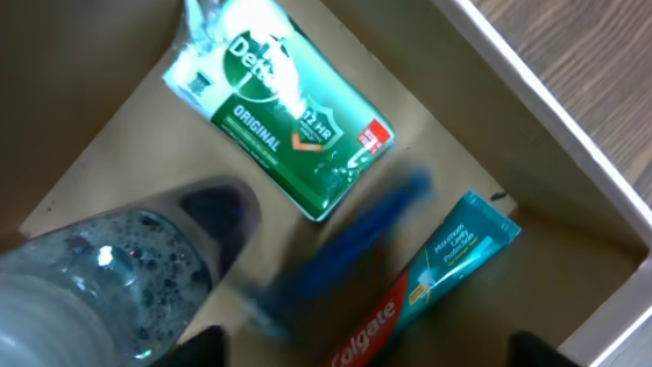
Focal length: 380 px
If you cut out the dark cap at [218, 214] and the Colgate toothpaste tube and pasted them in a row reversing their left-to-right order, which would be leftmost, the Colgate toothpaste tube or the dark cap at [218, 214]?
the Colgate toothpaste tube
With the camera looking straight north, which compass direction, west or east, leads from the dark cap at [218, 214] toward the Colgate toothpaste tube?
east
Sweeping a ruler's edge bottom-to-top across the picture, which object does it meet first, the green Dettol soap packet at [282, 111] or the Colgate toothpaste tube?
the Colgate toothpaste tube
